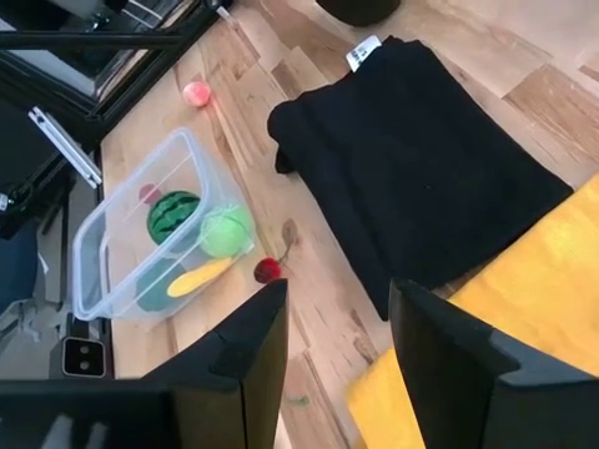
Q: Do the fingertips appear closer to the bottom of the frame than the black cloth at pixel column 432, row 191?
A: yes
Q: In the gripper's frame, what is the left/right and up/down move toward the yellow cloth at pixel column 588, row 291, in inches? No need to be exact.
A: right: 5 in / down: 2 in
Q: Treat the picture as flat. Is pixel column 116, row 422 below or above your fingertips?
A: below
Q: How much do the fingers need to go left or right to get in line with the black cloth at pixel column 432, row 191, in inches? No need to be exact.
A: right: 3 in
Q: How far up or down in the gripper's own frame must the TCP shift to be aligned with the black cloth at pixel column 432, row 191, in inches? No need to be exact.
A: down: 1 in
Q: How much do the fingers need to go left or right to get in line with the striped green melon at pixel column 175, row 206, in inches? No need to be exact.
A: left: 5 in
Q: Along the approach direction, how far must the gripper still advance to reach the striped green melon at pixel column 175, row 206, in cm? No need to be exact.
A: 27 cm
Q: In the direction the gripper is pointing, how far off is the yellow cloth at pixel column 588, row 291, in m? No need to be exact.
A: 0.09 m
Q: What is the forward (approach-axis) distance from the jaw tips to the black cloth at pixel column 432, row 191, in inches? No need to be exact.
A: 7 in
